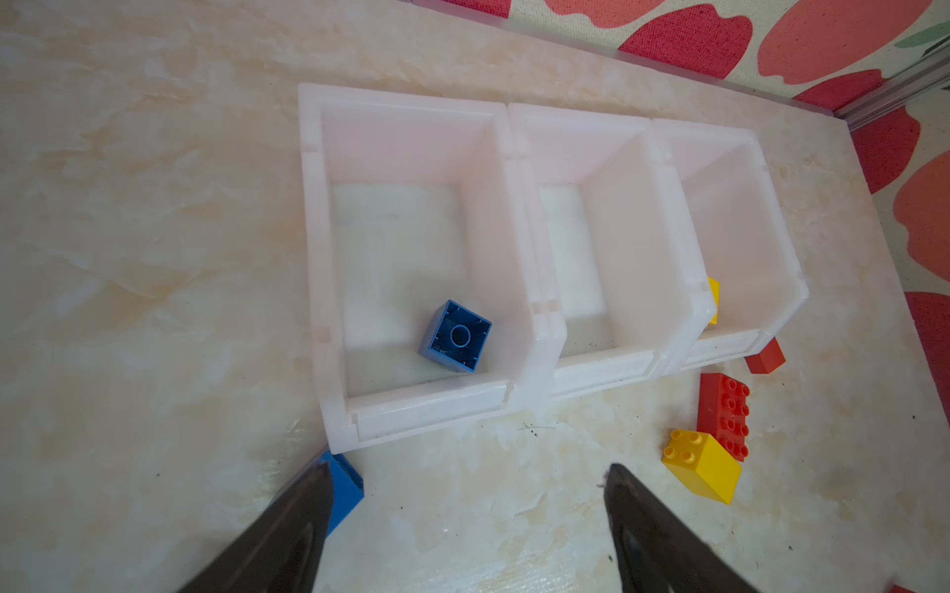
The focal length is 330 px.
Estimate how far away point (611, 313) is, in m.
0.290
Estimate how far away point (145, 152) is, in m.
0.214
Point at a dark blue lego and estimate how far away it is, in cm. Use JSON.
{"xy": [456, 334], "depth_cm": 21.3}
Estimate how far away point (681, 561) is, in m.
0.062
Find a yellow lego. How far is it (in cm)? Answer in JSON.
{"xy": [697, 460], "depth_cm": 25.7}
